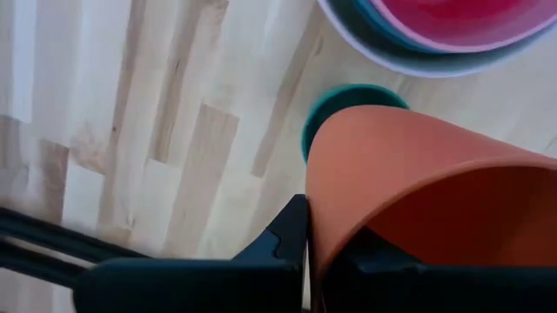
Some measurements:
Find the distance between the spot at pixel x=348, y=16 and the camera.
18.4 centimetres
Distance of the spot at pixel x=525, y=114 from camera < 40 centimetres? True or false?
True
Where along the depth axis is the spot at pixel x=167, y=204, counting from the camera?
34.2 centimetres
